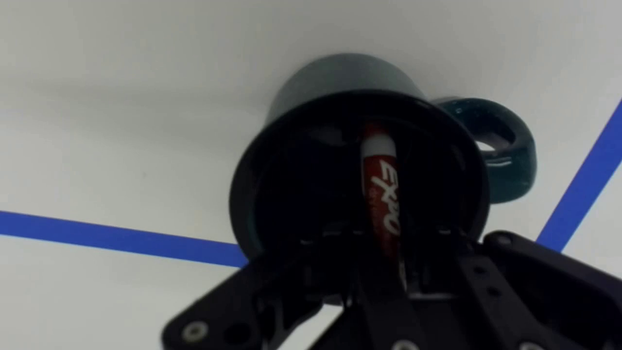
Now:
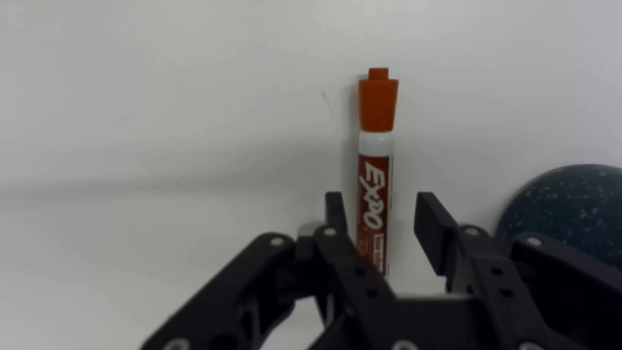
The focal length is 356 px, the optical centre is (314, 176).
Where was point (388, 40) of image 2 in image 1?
out of view
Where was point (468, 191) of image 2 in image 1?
[257, 65]
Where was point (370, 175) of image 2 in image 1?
moved
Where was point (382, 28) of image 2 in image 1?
out of view
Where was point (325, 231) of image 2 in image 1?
on the gripper
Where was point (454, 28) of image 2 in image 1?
out of view
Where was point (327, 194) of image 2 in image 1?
moved
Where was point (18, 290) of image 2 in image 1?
out of view
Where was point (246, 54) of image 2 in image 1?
out of view
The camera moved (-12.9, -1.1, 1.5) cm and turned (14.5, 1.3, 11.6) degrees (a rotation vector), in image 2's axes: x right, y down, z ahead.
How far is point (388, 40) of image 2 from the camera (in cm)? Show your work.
Same point in image 1: out of view, so can't triangulate
Depth ≈ 17.3 cm
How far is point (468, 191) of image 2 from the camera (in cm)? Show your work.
Same point in image 1: (257, 65)
Lens distortion: small
With the camera's turn undone = (257, 65) rotated by (-14.5, -1.3, -11.6) degrees = (240, 171)
Disparity in x = 240 - 468 = -228 px
Pixels from centre = 240 - 314 = -74 px
Depth = (focal length × move right - pixels from centre × move ahead) / disparity = (356 × (-12.9) - (-74) × 1.5) / (-228) = (-4592.4 - (-111)) / (-228) = -4481.4 / (-228) = 19.7 cm
